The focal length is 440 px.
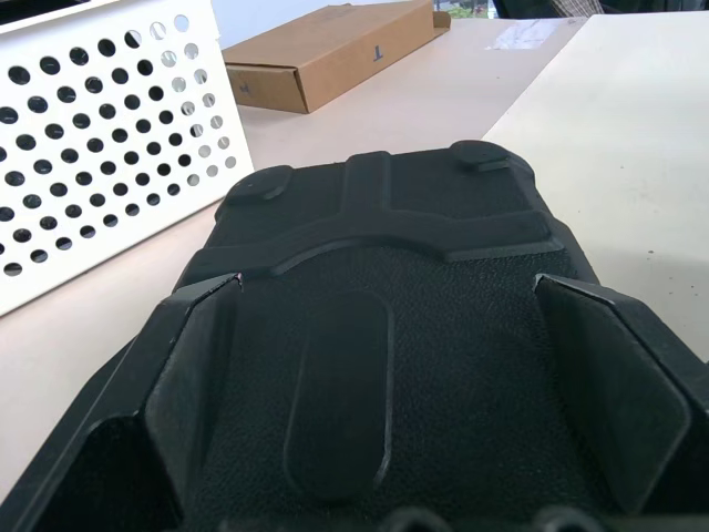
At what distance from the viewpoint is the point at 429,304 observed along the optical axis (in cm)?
10.7

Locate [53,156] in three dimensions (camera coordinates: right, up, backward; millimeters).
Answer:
(-163, 59, -235)

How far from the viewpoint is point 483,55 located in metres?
0.435

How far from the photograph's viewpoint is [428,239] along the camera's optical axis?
12.4 cm

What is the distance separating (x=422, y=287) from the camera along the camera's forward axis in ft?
0.366

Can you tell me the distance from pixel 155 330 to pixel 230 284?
0.088 ft

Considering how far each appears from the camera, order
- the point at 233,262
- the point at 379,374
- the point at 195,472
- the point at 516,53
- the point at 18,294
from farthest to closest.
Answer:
the point at 516,53, the point at 18,294, the point at 233,262, the point at 379,374, the point at 195,472

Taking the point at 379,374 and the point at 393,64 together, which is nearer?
the point at 379,374

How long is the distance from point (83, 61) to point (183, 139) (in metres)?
0.065

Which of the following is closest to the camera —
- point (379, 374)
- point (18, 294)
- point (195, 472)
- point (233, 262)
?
point (195, 472)

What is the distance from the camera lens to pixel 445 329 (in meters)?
0.100

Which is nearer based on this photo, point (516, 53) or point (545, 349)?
point (545, 349)

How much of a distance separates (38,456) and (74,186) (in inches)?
9.25

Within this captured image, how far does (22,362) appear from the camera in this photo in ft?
0.673

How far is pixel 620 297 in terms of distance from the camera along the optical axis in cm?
7.8

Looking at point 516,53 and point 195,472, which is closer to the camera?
point 195,472

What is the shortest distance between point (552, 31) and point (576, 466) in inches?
19.94

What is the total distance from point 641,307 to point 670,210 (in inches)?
6.81

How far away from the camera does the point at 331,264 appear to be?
126mm

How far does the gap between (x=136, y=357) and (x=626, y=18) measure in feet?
1.877

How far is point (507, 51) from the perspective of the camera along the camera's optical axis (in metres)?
0.435

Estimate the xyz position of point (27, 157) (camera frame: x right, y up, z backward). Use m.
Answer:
(-0.172, 0.057, -0.227)

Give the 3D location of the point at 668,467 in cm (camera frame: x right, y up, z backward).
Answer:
(4.3, -2.8, -6.0)
